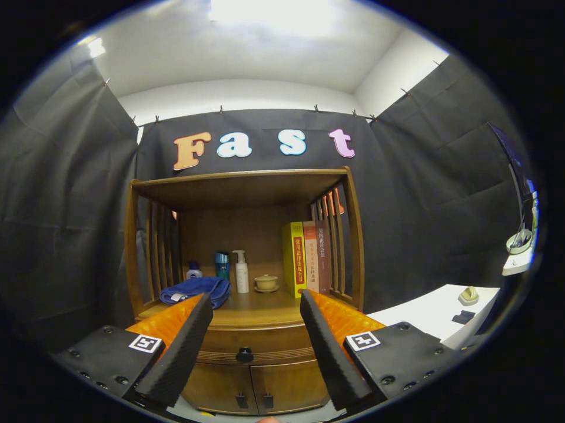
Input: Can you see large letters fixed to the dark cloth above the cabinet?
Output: Yes, there are.
Input: Based on this photo, what's the distance between the folded blue cloth at (194, 289) and the white pump bottle at (242, 272)? (in mm)
Output: 228
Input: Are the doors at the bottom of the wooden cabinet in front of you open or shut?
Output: The cabinet doors are shut.
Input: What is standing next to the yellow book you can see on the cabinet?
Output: A pinkish book with a thick spine is standing right next to the yellow one.
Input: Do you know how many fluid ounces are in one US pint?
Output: There are 16 US fluid ounces in one US pint.
